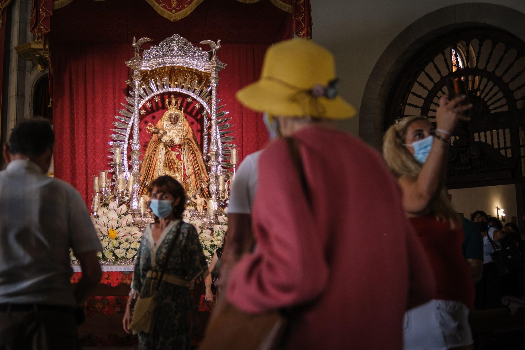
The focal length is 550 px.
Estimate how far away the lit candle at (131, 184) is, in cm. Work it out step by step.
Endpoints: (132, 173), (129, 193)
Real size ≈ 25.0 cm
Size in the image = √((132 - 129)² + (193 - 173)²) = 20 px
Depth = focal length · real size / size in the image = 550 · 25.0 / 20 = 687.5 cm
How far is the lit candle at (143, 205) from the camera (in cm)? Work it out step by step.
Endpoints: (144, 195), (143, 213)
Real size ≈ 22.6 cm
Size in the image = √((144 - 143)² + (213 - 195)²) = 18 px
Depth = focal length · real size / size in the image = 550 · 22.6 / 18 = 690.6 cm
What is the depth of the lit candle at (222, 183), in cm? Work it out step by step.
Endpoints: (222, 174), (222, 190)
Real size ≈ 21.0 cm
Size in the image = 190 - 174 = 16 px
Depth = focal length · real size / size in the image = 550 · 21.0 / 16 = 721.9 cm
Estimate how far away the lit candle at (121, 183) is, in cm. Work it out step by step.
Endpoints: (121, 173), (121, 190)
Real size ≈ 20.2 cm
Size in the image = 190 - 173 = 17 px
Depth = focal length · real size / size in the image = 550 · 20.2 / 17 = 653.5 cm
